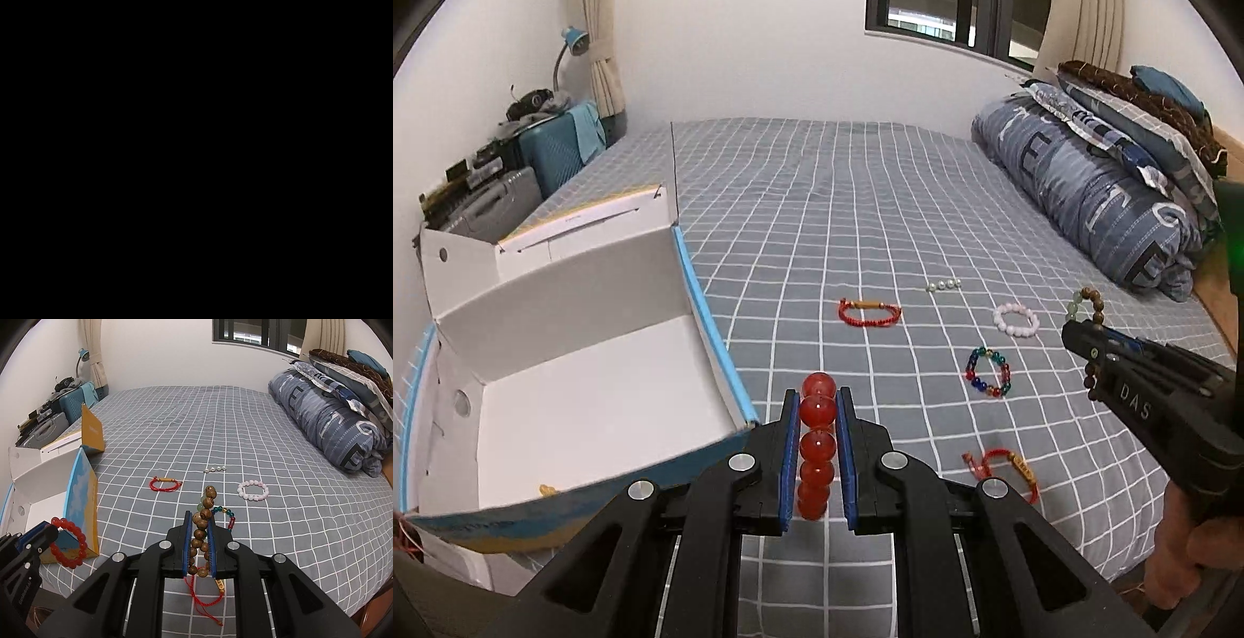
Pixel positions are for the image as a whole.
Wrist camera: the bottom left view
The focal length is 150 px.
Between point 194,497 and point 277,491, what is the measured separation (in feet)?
0.69

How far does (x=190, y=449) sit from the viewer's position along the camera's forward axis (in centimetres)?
48.6

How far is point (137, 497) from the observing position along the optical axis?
32.7 centimetres

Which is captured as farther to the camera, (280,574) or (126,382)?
(126,382)

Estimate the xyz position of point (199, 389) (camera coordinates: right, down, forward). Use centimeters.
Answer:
(-0.4, -65.6, 97.7)

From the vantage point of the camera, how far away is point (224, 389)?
958 millimetres

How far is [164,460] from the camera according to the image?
1.447ft

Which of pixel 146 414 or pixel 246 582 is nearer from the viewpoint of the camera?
pixel 246 582

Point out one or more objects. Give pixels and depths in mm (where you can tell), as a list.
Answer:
- box (81, 491): 241 mm
- rolled blue duvet (331, 426)
- pink bead bracelet (253, 490)
- red cord bracelet (165, 484)
- brown wooden bead bracelet (202, 525)

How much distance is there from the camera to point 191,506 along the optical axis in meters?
0.32

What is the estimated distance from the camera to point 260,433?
605 millimetres

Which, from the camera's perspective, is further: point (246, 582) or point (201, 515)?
point (201, 515)

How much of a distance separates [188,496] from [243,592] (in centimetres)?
29.7

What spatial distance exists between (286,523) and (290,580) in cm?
28.5

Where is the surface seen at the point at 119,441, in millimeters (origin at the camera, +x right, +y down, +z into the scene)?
(-327, -150, 537)

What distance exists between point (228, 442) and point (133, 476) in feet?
1.14

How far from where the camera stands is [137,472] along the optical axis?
15.57 inches

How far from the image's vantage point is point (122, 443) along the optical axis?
0.52 metres
